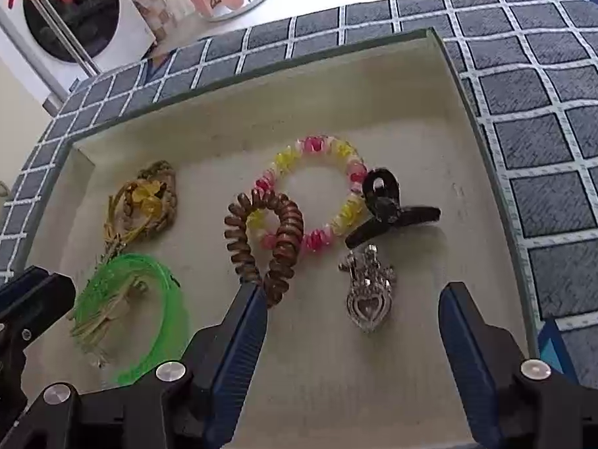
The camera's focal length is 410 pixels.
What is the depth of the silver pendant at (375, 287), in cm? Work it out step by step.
Physical size ≈ 2.0 cm
Opposite edges: (348, 292), (394, 284)
Size in the image = √((394 - 348)² + (292 - 284)²) = 47 px
Depth = focal length · physical size / size in the image = 410 · 2.0 / 47 = 17.4 cm
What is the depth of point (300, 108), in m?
0.244
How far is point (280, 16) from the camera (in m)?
1.485
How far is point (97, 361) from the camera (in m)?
0.181
